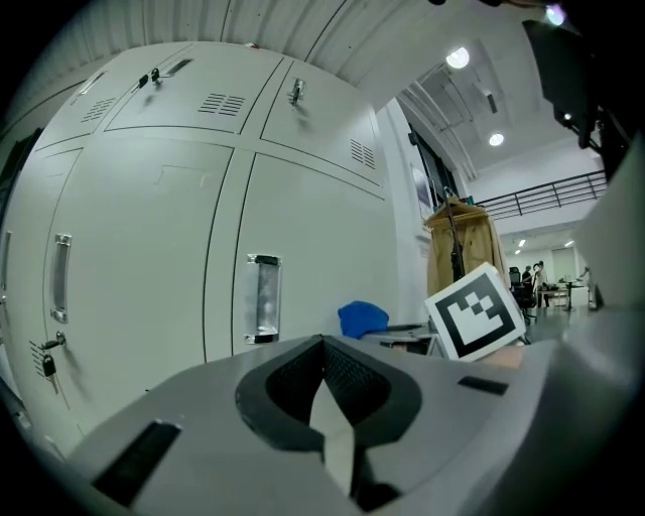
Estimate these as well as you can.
<question>I'd like the distance from the camera to point (434, 154). Tell me briefly.</question>
<answer>It's about 328.7cm away.</answer>
<question>Report the depth value at point (257, 361). Tell me briefly.</question>
<answer>That's 6.9cm.</answer>
<question>depth of point (214, 165)
Tell me briefly.</question>
<answer>15.3cm from the camera.</answer>
<question>I'm trying to figure out if point (435, 137) or point (213, 186) is closer to the camera. Which? Tell me briefly.</question>
<answer>Point (213, 186), it seems.</answer>
